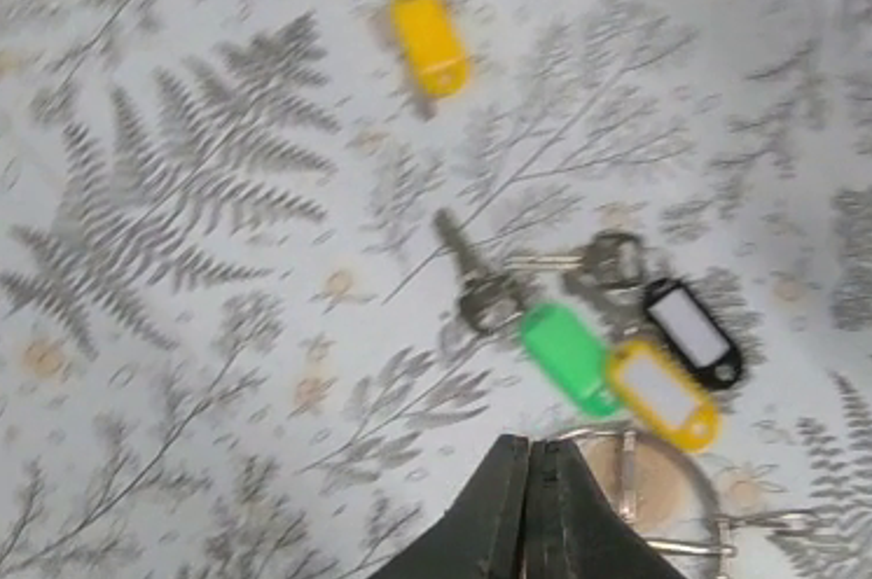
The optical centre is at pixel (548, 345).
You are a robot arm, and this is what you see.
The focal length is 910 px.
### pos of the green tag relative to cam, x right, y down, z forward, in centimeters
(0.4, -0.1, 33.4)

